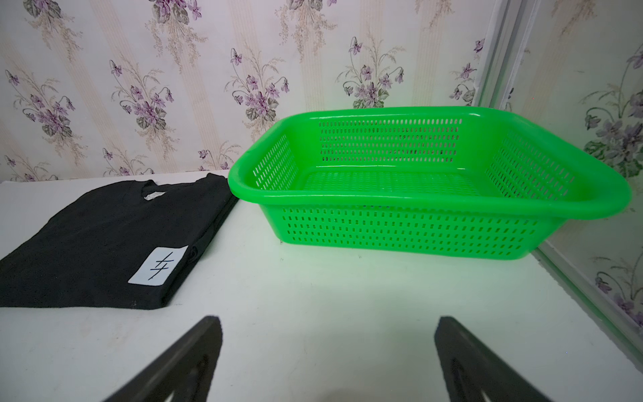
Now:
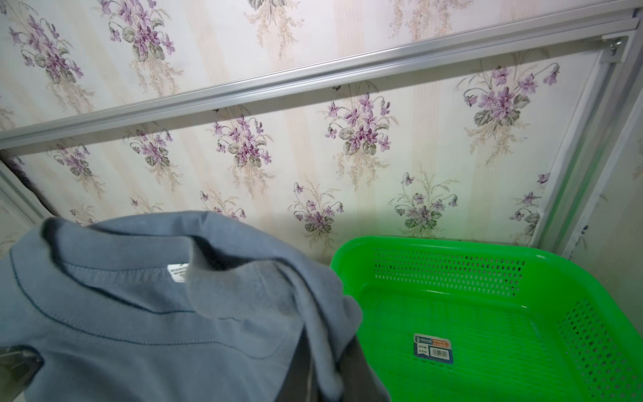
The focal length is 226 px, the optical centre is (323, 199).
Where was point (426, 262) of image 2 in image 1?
[372, 132]
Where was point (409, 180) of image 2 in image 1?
[357, 47]
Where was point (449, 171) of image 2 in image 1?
[395, 36]
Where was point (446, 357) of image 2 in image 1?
hidden
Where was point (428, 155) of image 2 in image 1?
[375, 14]
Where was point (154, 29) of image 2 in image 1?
out of view
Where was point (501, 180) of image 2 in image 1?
[443, 49]
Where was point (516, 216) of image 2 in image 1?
[455, 94]
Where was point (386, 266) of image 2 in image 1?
[333, 144]
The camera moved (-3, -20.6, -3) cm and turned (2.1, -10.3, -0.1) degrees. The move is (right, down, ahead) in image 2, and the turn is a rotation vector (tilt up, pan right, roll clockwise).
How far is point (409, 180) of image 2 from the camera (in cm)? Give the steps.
Match in image 1: (357, 47)
Lens distortion: small, but non-square pixels can throw off triangulation
Estimated depth ≈ 42.8 cm
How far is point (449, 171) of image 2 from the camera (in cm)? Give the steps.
Match in image 1: (395, 36)
Lens distortion: small, but non-square pixels can throw off triangulation
Estimated depth ≈ 40.7 cm
